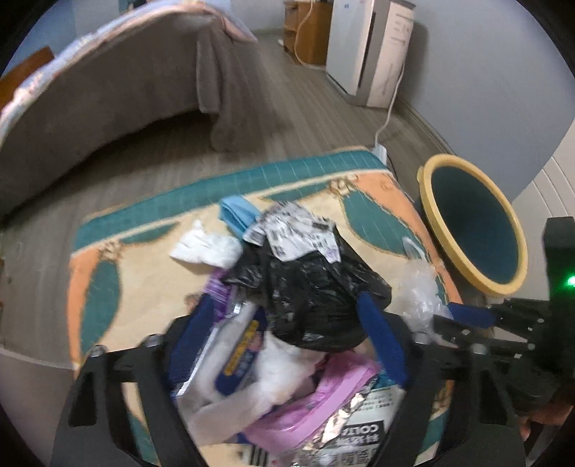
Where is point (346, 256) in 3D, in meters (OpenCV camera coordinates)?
(0.049, 0.016, 0.180)

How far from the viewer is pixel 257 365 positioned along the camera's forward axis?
13.0 centimetres

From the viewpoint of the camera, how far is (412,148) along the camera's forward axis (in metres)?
0.732

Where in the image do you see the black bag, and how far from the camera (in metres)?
(313, 287), 0.146 metres

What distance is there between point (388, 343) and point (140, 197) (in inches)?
28.08

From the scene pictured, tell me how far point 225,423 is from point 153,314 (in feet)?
0.503

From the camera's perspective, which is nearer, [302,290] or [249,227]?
[302,290]

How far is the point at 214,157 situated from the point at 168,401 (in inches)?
27.69

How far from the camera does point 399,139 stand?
754 mm

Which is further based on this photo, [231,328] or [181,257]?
[181,257]

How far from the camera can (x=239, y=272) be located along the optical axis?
0.159 metres

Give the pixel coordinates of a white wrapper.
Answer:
(230, 363)

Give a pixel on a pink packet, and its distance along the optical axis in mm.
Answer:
(323, 406), 116 mm

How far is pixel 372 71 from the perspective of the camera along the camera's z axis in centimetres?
70.3

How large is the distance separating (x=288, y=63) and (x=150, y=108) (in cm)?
114.1

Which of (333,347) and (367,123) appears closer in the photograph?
(333,347)

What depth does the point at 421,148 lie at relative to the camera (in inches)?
29.11

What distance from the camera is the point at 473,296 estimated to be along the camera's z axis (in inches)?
8.52

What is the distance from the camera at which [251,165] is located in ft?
2.063

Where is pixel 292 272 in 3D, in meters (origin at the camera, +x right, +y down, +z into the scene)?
(0.003, 0.024, 0.150)
